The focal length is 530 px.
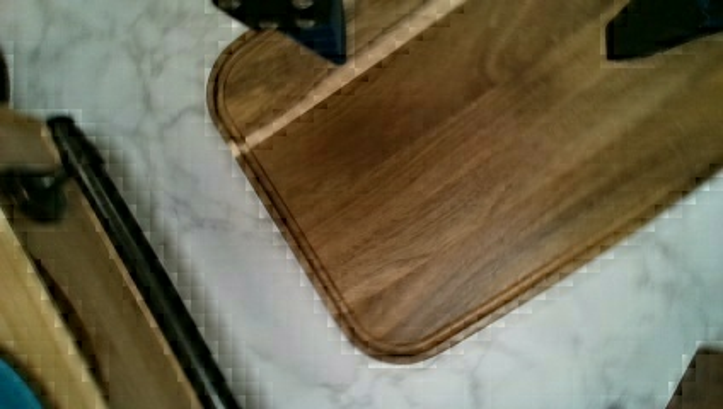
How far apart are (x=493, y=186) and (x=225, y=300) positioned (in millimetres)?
240

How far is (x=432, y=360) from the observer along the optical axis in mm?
417

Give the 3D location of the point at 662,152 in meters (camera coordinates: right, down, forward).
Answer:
(0.227, -0.036, 0.409)

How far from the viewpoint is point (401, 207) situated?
420 millimetres

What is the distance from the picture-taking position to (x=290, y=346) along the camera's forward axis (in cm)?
43.1

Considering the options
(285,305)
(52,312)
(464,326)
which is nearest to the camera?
(52,312)

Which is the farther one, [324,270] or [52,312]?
[324,270]

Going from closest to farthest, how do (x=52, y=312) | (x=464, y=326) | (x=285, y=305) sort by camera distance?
(x=52, y=312)
(x=464, y=326)
(x=285, y=305)

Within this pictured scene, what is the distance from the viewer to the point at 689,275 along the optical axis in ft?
1.332

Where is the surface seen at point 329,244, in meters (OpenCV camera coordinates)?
(-0.032, 0.037, 0.423)

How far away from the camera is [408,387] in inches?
16.38

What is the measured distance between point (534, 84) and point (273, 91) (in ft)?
0.705

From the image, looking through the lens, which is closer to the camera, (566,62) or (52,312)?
(52,312)

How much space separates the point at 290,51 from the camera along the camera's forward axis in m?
0.450

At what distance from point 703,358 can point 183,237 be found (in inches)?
16.65

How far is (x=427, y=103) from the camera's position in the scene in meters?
0.428

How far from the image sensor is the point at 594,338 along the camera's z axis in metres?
0.407

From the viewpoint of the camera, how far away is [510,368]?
16.14 inches

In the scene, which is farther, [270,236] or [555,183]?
[270,236]

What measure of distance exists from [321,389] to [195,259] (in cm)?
15.2

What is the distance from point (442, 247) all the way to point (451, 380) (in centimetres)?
10.5

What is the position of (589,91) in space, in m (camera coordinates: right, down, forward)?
(0.174, -0.085, 0.418)

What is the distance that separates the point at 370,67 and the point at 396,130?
0.058 meters
